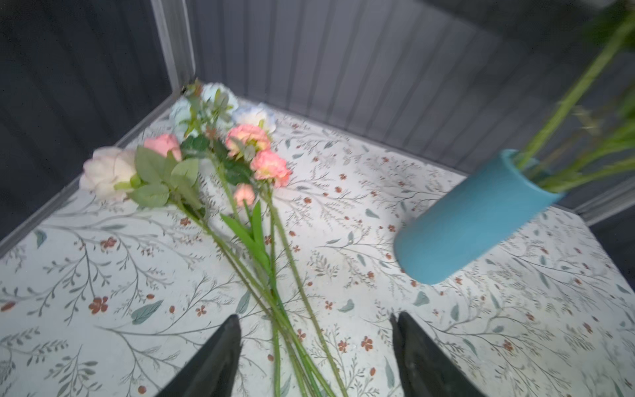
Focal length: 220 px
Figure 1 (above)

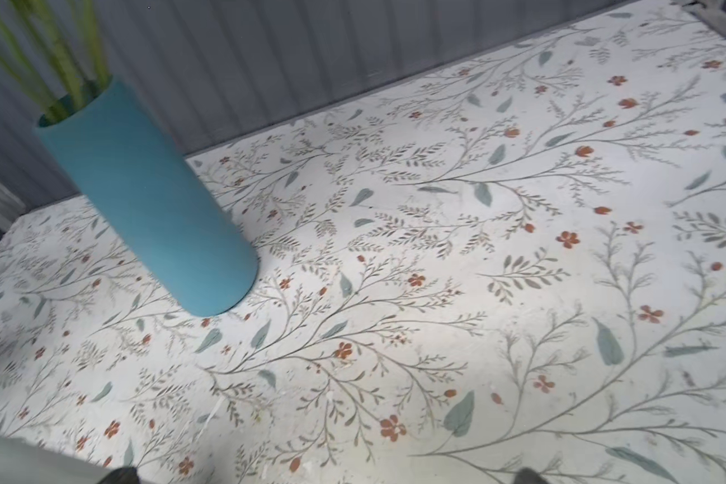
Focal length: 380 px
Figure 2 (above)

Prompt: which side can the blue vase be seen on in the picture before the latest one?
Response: right

